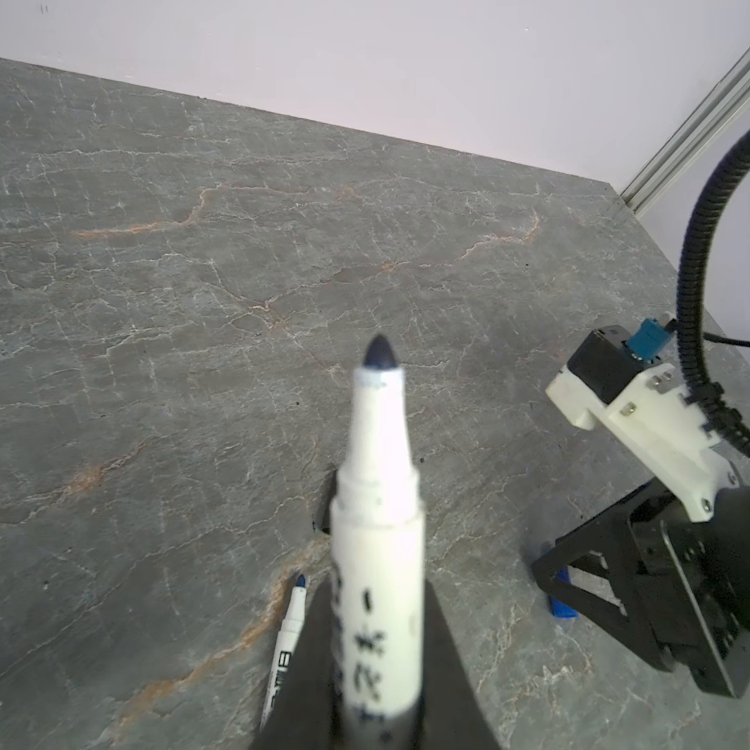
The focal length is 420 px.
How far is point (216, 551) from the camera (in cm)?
21.9
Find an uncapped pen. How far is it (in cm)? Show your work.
Position in the image: (379, 519)
Endpoints: (330, 542), (424, 542)
Size in the image = 424 - 330 = 94 px
Real size: about 1.3 cm
Depth = focal length * real size / size in the image = 420 * 1.3 / 94 = 5.8 cm
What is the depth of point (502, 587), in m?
0.261
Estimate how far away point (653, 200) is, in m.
0.679
